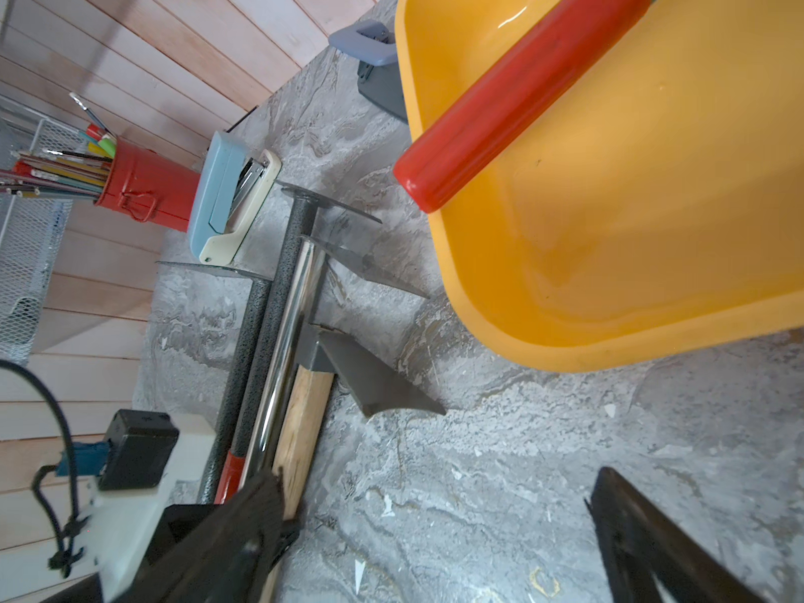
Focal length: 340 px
Q1. From the camera's view, which side of the long pale wooden handle at (x=311, y=388) faces away from the red handle at (x=566, y=42), right or left, so a sideways reach there won't hit the red handle at (x=566, y=42)?
A1. left

Q2. Suppose a calibration error shifted a marker from the long pale wooden handle at (x=311, y=388) to the red handle at (x=566, y=42). In which direction is the shift, right or left?
A2. right

Q3. A time-of-flight sensor at the camera times light round trips. Which gives the longer round trip: the long pale wooden handle at (x=311, y=388) or the red handle at (x=566, y=42)?
A3. the long pale wooden handle

Q4. With y pointing up, when moving the mouse from the long pale wooden handle at (x=311, y=388) to the red handle at (x=566, y=42), is the vertical offset positive or negative?
A4. positive

Q5. Treating the image as a 2D array with row 0 at the bottom, is the long pale wooden handle at (x=311, y=388) in a higher-numbered row than the red handle at (x=566, y=42)?
A5. no

Q6. If the two objects were actually the same size, which would look bigger in the image, the long pale wooden handle at (x=311, y=388) or the red handle at (x=566, y=42)?
A6. the red handle

